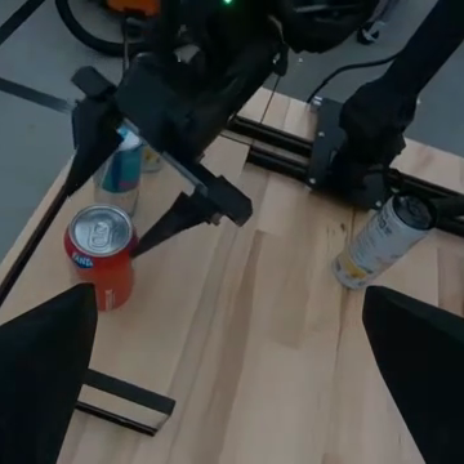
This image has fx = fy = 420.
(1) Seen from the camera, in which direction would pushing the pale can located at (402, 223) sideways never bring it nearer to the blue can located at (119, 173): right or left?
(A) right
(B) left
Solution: (A) right
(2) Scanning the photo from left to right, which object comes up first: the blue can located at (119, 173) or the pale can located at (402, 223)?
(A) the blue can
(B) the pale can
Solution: (A) the blue can
